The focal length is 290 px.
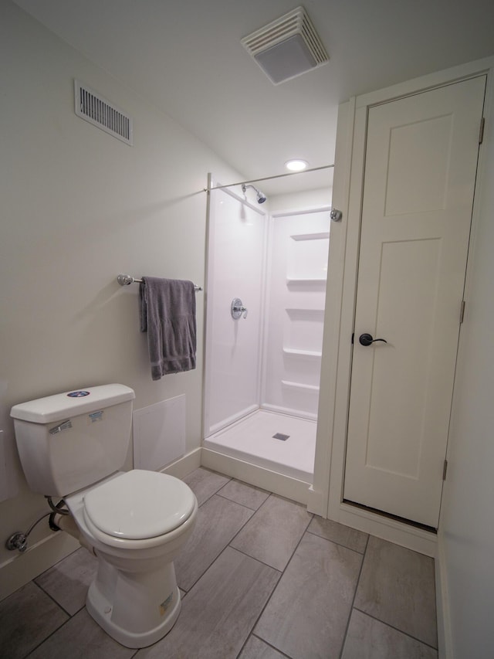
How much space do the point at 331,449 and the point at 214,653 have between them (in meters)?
0.97

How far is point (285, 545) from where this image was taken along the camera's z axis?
148cm

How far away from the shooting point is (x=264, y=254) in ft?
9.37

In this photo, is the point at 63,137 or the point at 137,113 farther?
the point at 137,113

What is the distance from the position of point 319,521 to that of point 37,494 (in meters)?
1.41

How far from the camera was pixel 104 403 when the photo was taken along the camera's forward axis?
1278 millimetres

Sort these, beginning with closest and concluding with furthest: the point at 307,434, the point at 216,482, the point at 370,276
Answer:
the point at 370,276, the point at 216,482, the point at 307,434

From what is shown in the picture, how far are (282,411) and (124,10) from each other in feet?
9.21

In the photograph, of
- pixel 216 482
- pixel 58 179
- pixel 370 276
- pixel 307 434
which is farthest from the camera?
pixel 307 434

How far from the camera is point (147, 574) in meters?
1.05

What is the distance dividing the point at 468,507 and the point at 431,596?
2.12 feet

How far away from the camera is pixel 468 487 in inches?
38.0

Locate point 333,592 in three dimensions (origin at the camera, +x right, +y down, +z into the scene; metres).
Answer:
(0.36, 1.11, 1.24)

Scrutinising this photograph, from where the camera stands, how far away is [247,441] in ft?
7.36

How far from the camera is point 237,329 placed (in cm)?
254

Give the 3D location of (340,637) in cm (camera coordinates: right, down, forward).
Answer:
(34, 112, 107)

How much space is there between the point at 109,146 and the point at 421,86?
151cm

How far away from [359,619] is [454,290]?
1.41m

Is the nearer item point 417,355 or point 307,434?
point 417,355

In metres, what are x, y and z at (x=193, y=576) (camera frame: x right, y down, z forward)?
(-0.24, 1.09, 1.30)

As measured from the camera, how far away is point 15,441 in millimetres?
1180

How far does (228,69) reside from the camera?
54.2 inches
